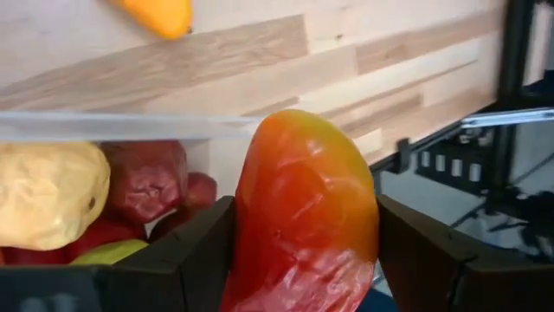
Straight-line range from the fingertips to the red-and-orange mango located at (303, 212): 0.8 in.
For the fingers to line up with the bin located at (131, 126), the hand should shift 6.2 in to the left.
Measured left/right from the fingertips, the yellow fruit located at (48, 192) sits 5.2 in to the left.
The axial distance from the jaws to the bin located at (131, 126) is 6.8 in.
